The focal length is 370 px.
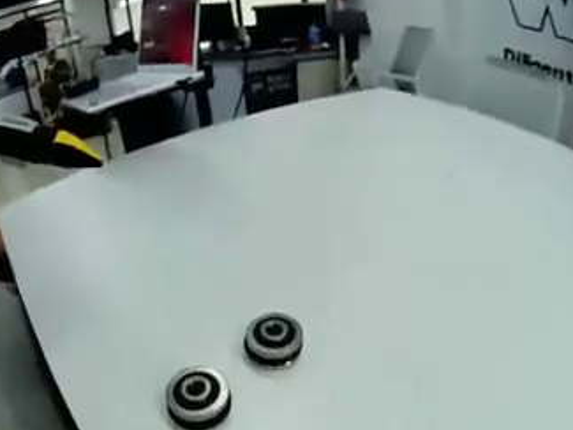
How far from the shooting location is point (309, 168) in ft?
1.867

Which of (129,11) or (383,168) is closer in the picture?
(383,168)

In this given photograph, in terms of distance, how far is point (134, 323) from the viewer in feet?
0.939

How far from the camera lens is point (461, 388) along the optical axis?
23.4 cm

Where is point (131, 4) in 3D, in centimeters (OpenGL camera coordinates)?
(-191.1, 293.0, -414.9)

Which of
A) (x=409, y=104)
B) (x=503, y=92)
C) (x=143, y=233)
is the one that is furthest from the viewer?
(x=503, y=92)

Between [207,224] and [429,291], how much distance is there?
9.98 inches

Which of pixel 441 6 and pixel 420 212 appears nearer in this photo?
pixel 420 212

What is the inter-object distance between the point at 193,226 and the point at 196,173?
0.161 m

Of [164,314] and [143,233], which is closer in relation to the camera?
[164,314]

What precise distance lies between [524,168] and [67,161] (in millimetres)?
760

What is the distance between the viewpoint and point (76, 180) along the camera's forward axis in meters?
0.566

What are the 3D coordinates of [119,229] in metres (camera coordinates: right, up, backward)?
(-0.200, -0.015, -0.416)

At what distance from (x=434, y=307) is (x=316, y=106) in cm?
73.1

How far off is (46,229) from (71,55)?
4.469 metres

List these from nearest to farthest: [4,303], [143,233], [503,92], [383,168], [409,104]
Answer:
[4,303] < [143,233] < [383,168] < [409,104] < [503,92]

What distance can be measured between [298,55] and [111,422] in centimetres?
238.3

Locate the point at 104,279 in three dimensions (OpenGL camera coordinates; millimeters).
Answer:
(-180, -62, -335)

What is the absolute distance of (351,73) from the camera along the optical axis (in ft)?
8.194

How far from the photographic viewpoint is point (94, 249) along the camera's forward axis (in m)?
0.382

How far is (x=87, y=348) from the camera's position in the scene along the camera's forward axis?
0.847 ft

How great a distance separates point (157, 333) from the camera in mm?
277

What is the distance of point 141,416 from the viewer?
0.209 metres
